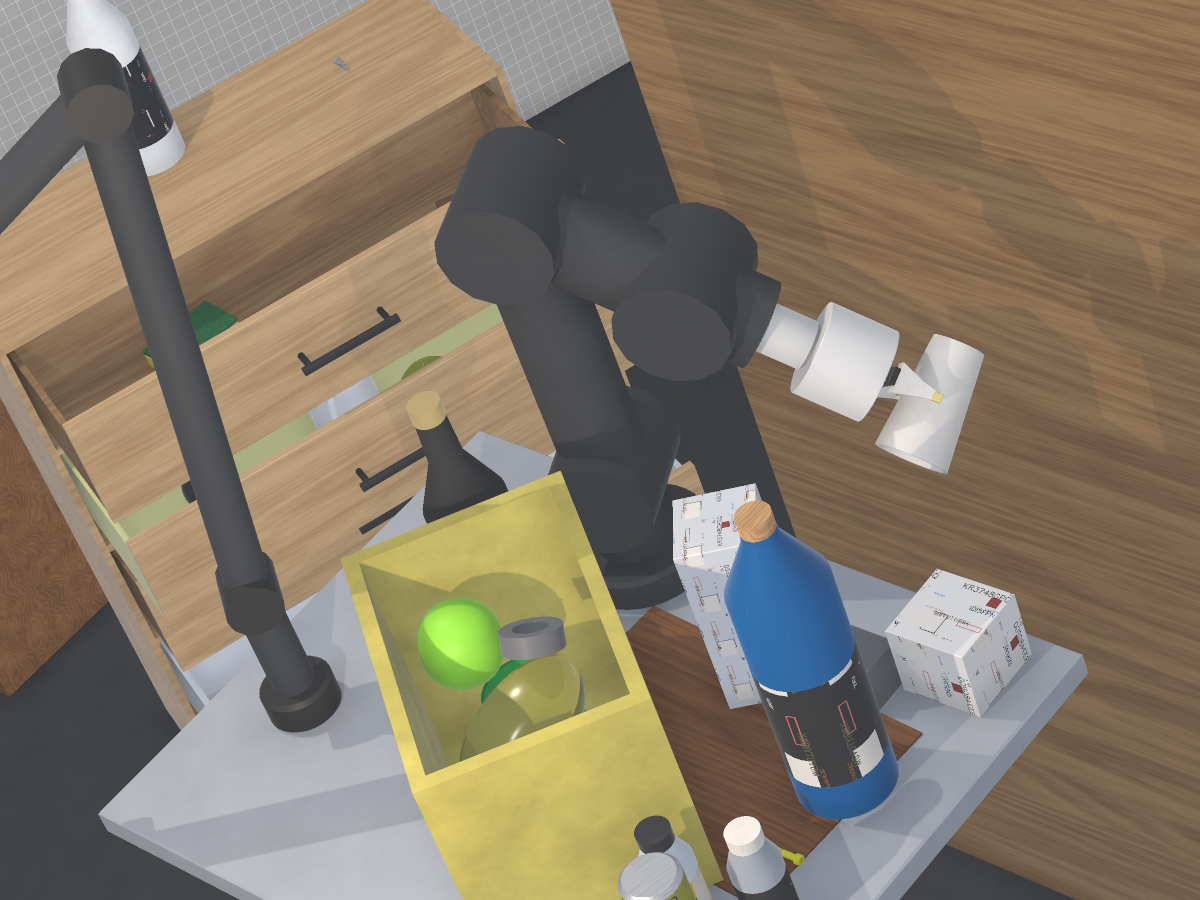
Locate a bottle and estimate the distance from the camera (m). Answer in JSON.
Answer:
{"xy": [756, 863], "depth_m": 2.764}

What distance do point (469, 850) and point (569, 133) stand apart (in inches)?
106.68

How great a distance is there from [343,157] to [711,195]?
696mm

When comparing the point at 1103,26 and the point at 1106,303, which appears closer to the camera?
the point at 1103,26

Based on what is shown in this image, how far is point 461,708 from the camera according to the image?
3099mm

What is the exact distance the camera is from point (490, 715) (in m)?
2.93

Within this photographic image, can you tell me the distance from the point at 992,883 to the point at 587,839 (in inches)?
52.41

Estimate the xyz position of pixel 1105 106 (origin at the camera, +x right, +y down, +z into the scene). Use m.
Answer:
(0.432, -0.293, 3.020)

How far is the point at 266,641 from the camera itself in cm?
311.1

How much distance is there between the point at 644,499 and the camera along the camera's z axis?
307.0cm

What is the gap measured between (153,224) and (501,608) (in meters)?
0.47

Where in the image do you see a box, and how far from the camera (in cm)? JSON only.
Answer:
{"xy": [958, 642], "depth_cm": 291.5}

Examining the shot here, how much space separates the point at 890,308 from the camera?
3.44 m

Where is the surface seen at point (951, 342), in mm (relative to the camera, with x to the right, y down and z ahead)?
(295, -90, 2963)

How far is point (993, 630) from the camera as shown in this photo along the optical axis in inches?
115.27

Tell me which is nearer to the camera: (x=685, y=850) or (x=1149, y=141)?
(x=685, y=850)

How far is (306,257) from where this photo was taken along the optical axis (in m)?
4.22

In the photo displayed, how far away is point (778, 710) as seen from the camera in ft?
9.30

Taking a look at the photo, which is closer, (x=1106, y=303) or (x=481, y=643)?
(x=481, y=643)
